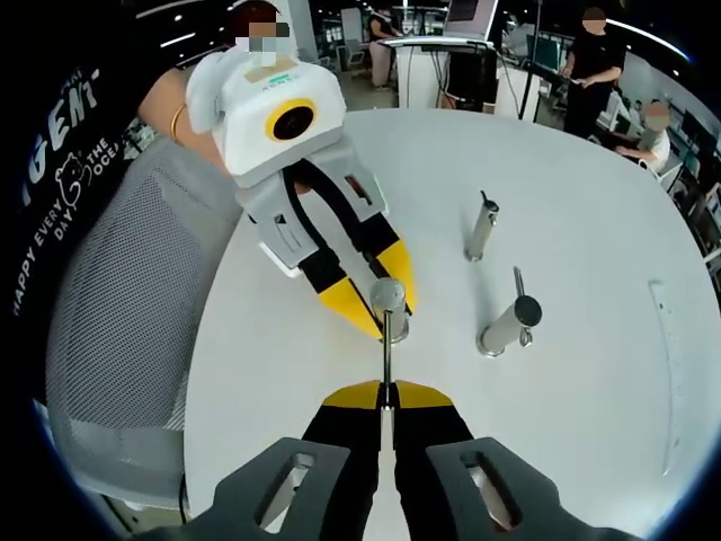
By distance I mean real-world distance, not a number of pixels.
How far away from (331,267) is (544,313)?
0.184 m

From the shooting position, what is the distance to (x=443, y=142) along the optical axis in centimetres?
32.5

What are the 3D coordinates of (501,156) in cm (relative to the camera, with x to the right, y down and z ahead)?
(19.8, -18.8, 30.3)

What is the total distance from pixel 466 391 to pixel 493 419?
0.033 meters

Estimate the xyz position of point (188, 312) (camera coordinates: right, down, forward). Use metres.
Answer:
(-0.226, 0.045, 0.221)

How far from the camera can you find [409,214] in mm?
243

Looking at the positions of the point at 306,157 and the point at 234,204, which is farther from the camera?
the point at 234,204

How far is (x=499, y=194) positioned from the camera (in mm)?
253

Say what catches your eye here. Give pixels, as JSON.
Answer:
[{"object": "cotter pin", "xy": [388, 354]}]

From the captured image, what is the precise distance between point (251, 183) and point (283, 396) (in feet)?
0.504

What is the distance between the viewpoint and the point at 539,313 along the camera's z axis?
11.0 centimetres

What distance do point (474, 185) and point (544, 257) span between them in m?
0.124

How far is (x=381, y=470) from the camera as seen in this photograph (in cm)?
12.5

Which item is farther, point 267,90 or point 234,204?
point 234,204

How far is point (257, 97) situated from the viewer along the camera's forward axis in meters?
0.071

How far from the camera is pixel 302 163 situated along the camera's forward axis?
0.463ft

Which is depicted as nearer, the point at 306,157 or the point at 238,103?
the point at 238,103

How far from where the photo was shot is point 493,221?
0.512ft
